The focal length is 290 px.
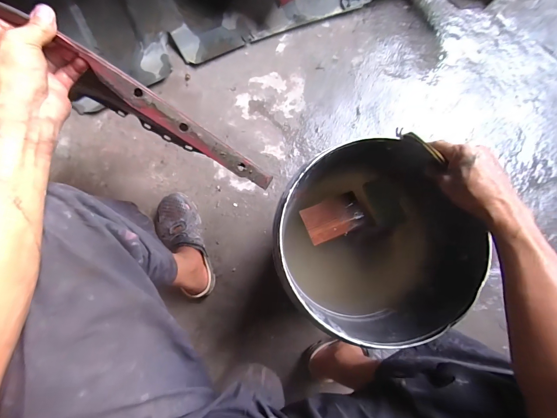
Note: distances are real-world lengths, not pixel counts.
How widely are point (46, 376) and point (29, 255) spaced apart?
0.13m

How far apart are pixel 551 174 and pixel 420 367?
0.73 m

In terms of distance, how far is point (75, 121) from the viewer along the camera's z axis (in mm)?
816

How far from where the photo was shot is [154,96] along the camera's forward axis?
374mm

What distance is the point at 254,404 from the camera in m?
0.42

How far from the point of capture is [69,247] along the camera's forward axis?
0.31 m

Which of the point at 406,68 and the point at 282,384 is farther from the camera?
the point at 406,68

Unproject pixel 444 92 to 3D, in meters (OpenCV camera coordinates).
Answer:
(0.487, -0.341, 0.857)

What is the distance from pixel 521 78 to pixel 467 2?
0.27 meters

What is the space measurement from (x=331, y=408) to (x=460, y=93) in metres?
0.89

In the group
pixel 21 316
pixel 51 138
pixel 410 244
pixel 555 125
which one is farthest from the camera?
pixel 555 125

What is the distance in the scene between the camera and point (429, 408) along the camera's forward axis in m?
0.35

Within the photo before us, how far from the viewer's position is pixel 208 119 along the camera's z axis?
0.82m

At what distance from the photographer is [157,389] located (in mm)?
374

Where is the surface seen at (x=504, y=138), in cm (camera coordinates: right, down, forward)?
(63.4, -19.7, 82.2)

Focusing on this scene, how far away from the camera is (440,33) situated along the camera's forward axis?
89.4 cm

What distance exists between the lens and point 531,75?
86.4 centimetres

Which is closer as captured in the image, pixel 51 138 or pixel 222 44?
pixel 51 138

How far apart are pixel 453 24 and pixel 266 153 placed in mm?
711

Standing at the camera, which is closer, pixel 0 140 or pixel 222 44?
pixel 0 140

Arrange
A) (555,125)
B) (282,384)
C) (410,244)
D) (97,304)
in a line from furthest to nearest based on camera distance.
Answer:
(555,125) → (282,384) → (410,244) → (97,304)

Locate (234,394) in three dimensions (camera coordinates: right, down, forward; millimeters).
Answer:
(-63, 266, 419)

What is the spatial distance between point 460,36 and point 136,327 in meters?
1.12
